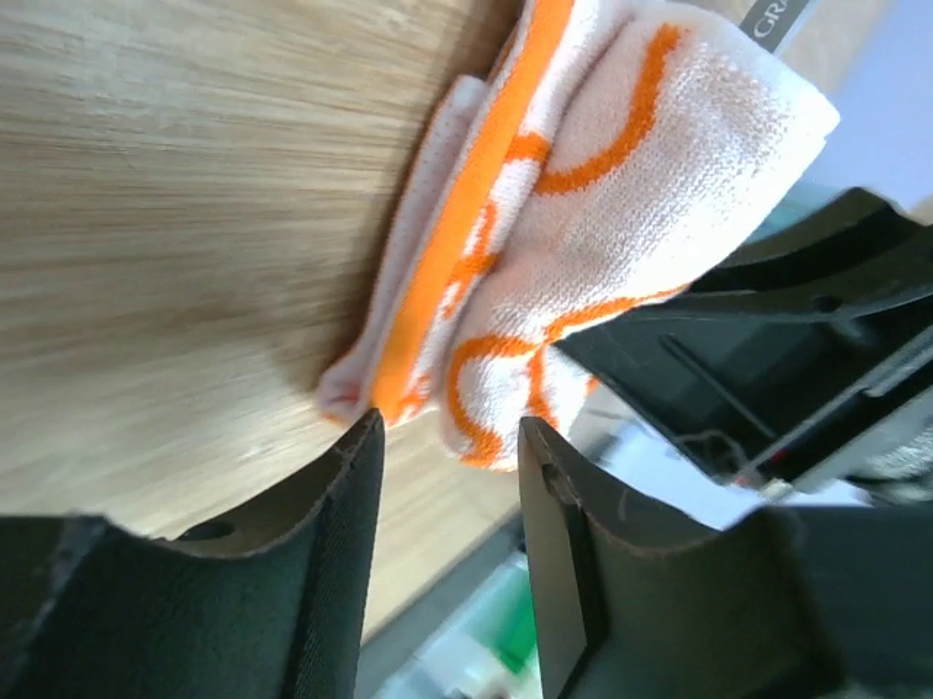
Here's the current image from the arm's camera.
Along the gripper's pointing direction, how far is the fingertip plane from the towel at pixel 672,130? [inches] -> About 1.7 inches.
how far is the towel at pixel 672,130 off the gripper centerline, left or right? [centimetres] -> It comes to 5.2 centimetres right.
